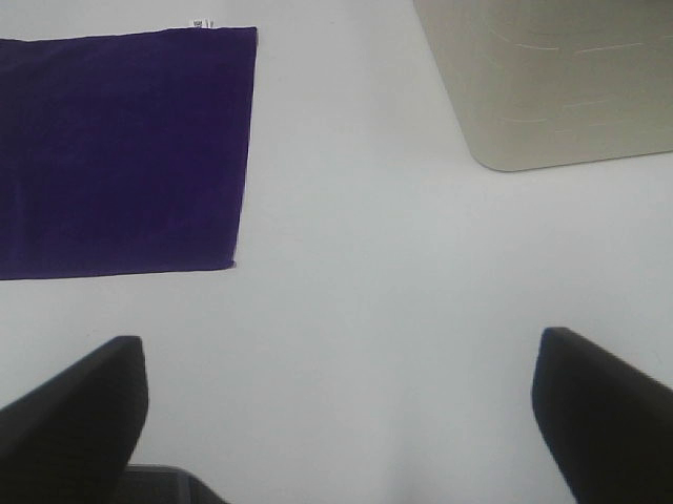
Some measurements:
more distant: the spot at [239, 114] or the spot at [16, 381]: spot at [239, 114]
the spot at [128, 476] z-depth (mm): 307
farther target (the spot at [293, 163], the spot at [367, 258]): spot at [293, 163]
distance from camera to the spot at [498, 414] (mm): 316
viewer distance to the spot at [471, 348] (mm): 342
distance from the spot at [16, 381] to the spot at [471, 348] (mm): 297
